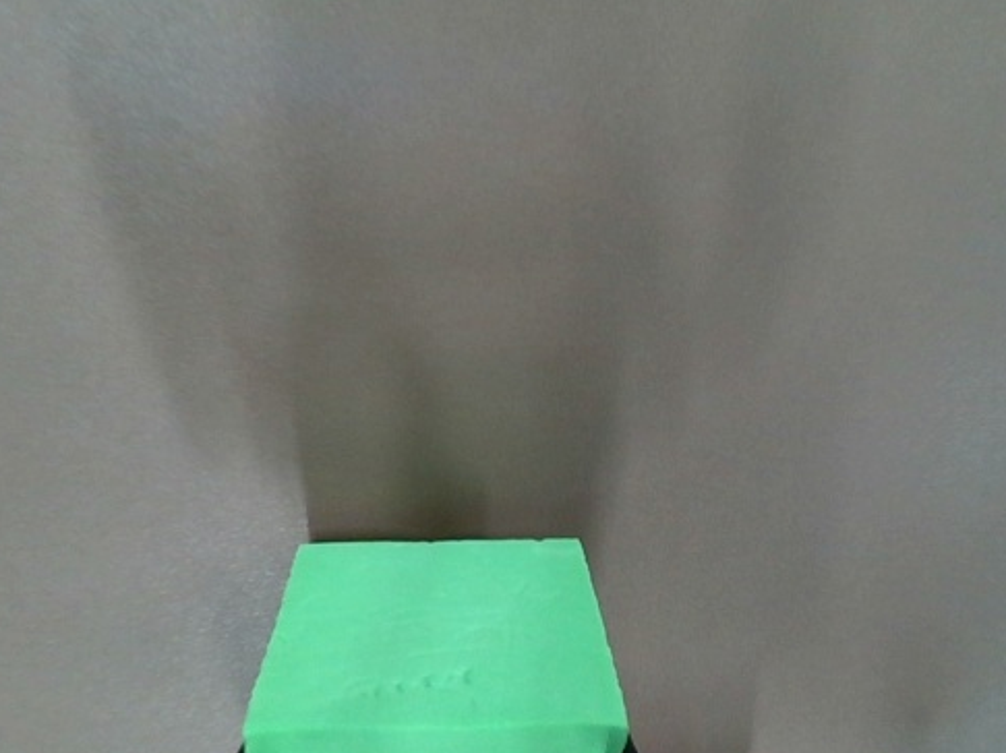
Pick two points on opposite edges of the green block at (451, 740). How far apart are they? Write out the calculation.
Actual span ≈ 5.7 cm
Opposite edges: (245, 740), (624, 740)
Span in the image = 624 - 245 = 379 px
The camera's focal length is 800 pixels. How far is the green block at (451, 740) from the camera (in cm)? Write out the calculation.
Distance from the camera = focal length × actual span / span in the image = 800 × 5.7 / 379 = 12.0 cm
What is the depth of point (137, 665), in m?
0.187
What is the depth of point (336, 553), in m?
0.165
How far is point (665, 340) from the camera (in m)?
0.176
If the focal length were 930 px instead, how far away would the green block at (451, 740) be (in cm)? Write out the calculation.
Distance from the camera = focal length × actual span / span in the image = 930 × 5.7 / 379 = 14.0 cm
